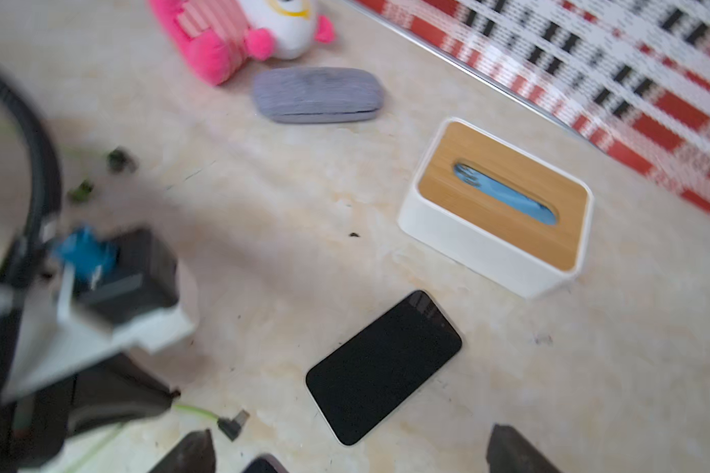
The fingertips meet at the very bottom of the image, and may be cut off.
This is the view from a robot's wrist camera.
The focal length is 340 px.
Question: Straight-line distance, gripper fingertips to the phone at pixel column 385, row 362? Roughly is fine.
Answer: ~0.23 m.

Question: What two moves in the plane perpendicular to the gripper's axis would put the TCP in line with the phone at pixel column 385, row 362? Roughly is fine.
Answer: Right: 0.03 m / down: 0.13 m.

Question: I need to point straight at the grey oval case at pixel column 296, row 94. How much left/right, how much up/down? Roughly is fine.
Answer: Left: 0.06 m / up: 0.07 m.

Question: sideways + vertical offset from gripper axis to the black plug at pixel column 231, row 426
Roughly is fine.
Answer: Left: 0.10 m / down: 0.15 m.

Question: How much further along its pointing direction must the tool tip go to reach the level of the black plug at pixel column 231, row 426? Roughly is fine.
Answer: ~0.13 m.

